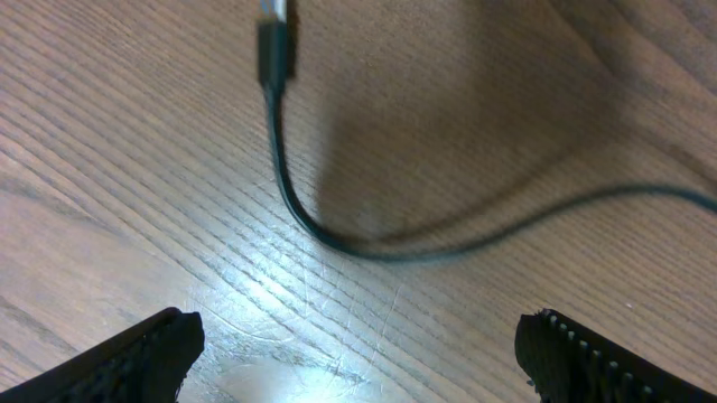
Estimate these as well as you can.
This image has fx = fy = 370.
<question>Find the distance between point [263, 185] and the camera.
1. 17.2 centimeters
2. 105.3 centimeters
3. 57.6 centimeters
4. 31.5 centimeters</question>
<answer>1. 17.2 centimeters</answer>
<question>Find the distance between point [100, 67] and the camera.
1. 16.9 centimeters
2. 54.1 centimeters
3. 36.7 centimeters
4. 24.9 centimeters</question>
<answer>1. 16.9 centimeters</answer>
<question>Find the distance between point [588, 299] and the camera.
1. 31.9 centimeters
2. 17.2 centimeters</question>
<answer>2. 17.2 centimeters</answer>
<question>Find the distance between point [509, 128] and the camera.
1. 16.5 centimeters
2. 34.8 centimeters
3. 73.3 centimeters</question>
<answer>1. 16.5 centimeters</answer>
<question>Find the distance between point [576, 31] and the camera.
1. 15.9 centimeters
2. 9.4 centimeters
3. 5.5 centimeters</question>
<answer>1. 15.9 centimeters</answer>
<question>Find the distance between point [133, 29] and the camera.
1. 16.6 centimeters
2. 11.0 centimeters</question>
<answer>1. 16.6 centimeters</answer>
